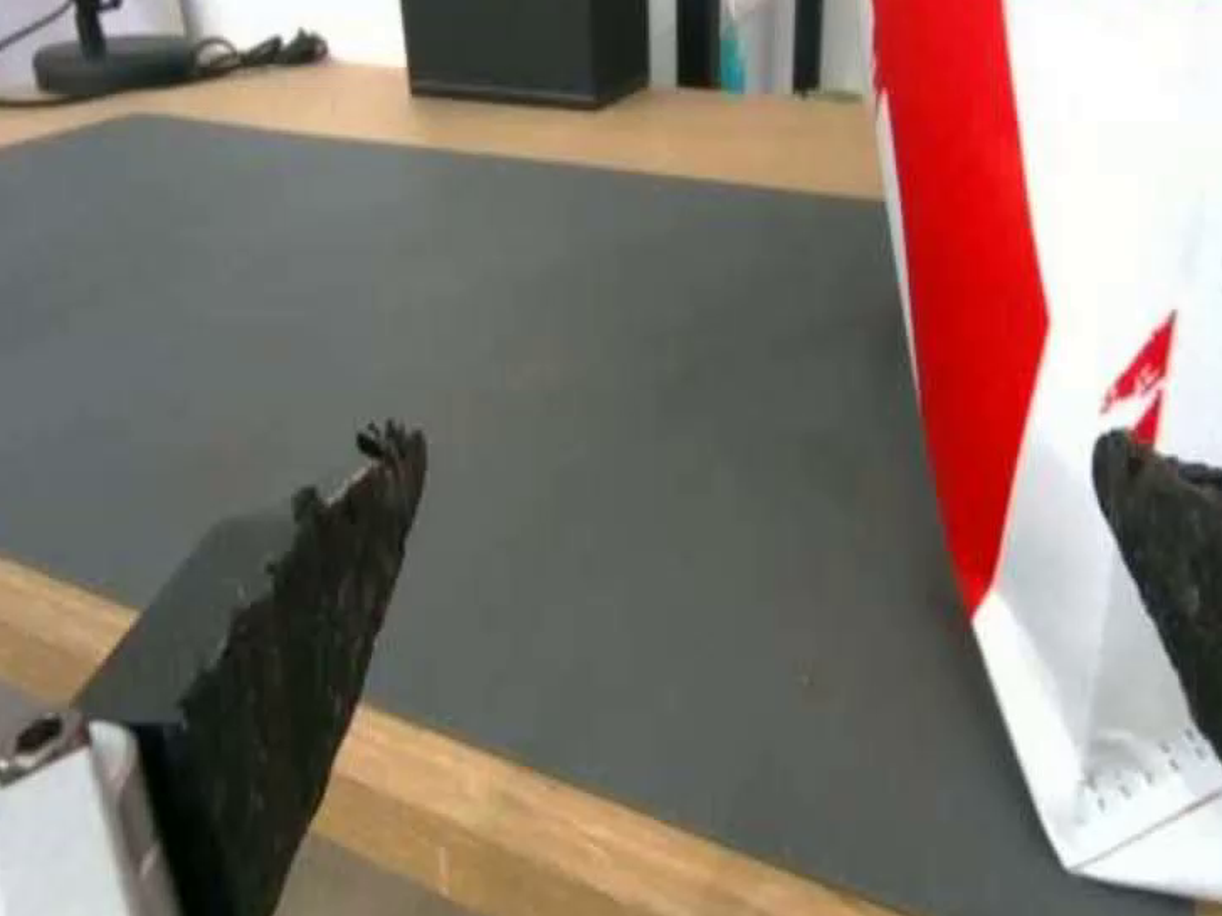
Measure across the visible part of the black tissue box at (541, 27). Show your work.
Actual span ≈ 22.9 cm
Edge pixels: (404, 27), (647, 27)
Apparent span = 647 − 404 = 243 px
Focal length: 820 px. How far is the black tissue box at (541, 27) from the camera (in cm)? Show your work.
Distance = focal length × actual span ÷ apparent span = 820 × 22.9 ÷ 243 = 77.3 cm
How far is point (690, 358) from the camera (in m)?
0.365
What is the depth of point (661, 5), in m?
0.970
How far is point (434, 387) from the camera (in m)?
0.348
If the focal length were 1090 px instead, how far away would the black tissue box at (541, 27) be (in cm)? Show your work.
Distance = focal length × actual span ÷ apparent span = 1090 × 22.9 ÷ 243 = 102.7 cm
